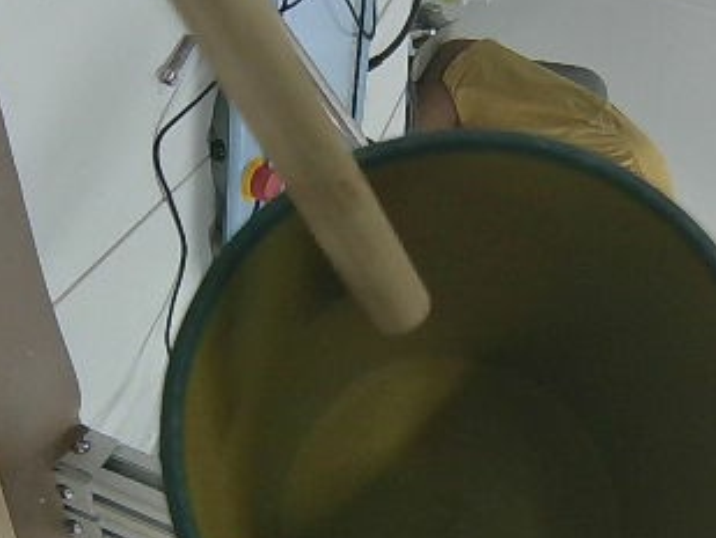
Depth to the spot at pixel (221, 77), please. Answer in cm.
I'd say 12.6 cm.
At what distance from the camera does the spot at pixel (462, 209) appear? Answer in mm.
Depth: 160 mm.
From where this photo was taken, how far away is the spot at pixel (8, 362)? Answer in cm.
The depth is 52.9 cm.
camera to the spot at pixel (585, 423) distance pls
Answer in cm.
Roughly 19.0 cm.
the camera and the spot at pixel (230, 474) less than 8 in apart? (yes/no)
Yes.
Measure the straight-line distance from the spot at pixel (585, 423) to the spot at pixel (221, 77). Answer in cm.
About 9.8 cm.
